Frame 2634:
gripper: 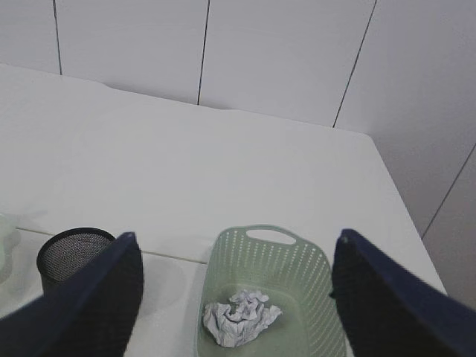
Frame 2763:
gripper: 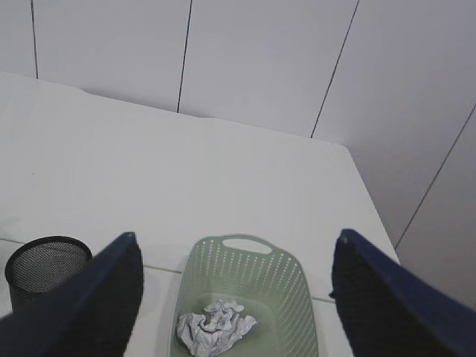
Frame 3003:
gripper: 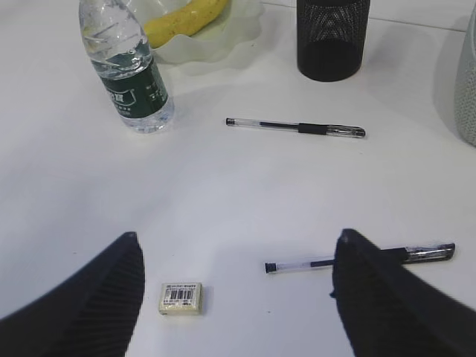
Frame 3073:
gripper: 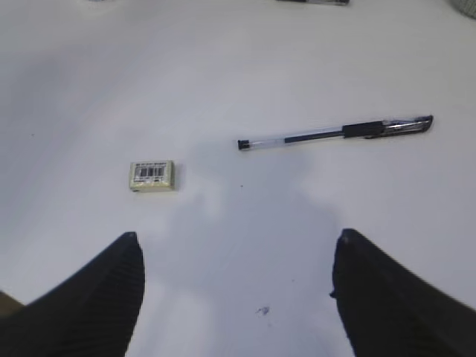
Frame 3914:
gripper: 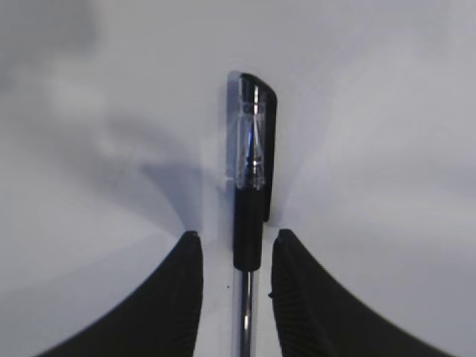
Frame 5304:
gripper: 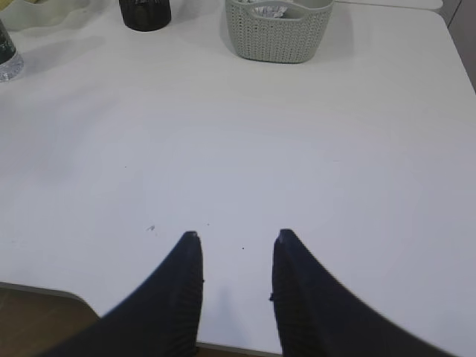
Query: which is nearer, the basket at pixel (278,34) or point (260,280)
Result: point (260,280)
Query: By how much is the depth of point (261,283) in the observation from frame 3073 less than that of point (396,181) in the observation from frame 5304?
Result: 15.9 cm
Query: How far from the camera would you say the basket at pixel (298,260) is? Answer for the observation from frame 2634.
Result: about 50.5 cm
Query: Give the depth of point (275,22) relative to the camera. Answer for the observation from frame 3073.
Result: about 34.0 cm
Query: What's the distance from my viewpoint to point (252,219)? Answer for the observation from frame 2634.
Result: about 65.8 cm
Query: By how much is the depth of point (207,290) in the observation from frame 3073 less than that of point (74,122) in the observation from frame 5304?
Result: 20.9 cm
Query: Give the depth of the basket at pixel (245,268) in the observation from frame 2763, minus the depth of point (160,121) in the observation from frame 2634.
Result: -41.1 cm
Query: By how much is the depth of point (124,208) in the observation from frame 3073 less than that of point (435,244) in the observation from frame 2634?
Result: 94.8 cm
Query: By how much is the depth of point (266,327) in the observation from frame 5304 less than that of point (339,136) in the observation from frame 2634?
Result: 69.2 cm
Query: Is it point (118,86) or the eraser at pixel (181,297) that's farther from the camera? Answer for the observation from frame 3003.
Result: point (118,86)
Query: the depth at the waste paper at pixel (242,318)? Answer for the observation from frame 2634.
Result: about 43.3 cm
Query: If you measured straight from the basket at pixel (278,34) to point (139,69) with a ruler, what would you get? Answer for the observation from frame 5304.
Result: about 20.6 cm
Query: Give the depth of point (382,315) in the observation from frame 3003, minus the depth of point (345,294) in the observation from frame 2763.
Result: -2.3 cm
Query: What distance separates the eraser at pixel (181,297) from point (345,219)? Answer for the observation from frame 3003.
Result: about 15.5 cm
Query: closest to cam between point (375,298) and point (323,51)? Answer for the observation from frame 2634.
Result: point (375,298)
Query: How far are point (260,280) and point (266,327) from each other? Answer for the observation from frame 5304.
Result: about 4.1 cm
